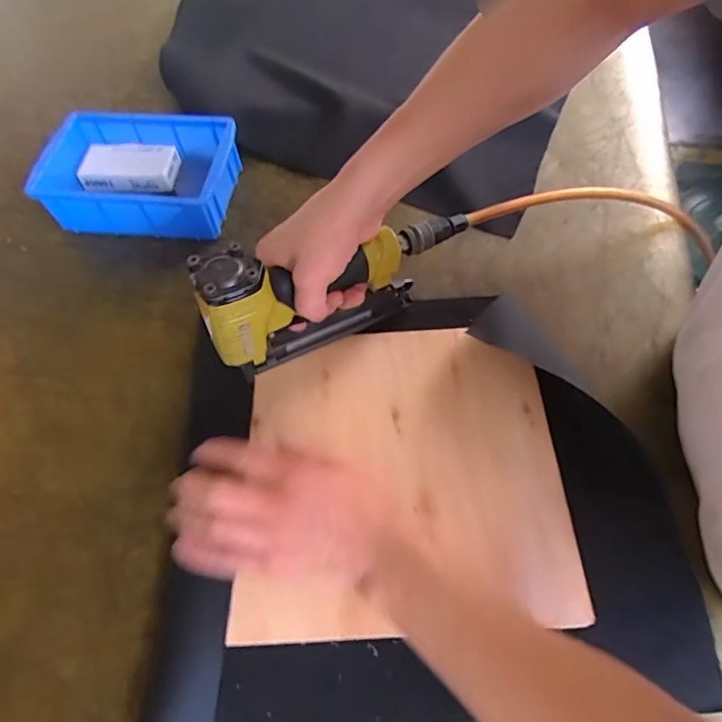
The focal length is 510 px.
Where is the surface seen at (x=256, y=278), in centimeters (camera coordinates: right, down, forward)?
(-7.5, -5.9, 36.6)

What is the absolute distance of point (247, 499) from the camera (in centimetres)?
35.3

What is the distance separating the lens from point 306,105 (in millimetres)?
648

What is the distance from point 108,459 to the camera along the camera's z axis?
45.5 cm

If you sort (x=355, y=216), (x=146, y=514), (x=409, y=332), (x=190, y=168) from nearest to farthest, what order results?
(x=355, y=216) → (x=146, y=514) → (x=409, y=332) → (x=190, y=168)

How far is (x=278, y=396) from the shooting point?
47.5cm

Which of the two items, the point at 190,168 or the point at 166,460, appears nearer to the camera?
the point at 166,460

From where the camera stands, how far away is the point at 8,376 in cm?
49.6

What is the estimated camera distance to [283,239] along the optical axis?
15.78 inches

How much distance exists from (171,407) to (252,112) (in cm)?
39.1

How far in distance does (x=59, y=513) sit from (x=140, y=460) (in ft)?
0.240

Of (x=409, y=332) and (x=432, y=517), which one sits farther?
(x=409, y=332)

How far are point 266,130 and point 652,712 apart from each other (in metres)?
0.655

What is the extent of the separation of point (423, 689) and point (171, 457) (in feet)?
0.904

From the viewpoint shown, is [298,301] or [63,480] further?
[63,480]

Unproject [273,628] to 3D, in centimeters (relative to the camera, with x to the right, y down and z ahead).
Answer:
(-6.5, 19.9, 38.3)

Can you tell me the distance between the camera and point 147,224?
0.551m

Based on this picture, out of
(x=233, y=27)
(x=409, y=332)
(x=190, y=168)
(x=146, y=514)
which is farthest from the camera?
(x=233, y=27)

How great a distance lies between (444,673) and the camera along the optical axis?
30.5 centimetres

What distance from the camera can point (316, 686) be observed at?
14.54 inches

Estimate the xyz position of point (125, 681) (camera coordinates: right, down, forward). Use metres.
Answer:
(-0.172, 0.234, 0.376)

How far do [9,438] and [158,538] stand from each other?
174mm

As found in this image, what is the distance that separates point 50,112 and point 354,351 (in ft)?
1.864
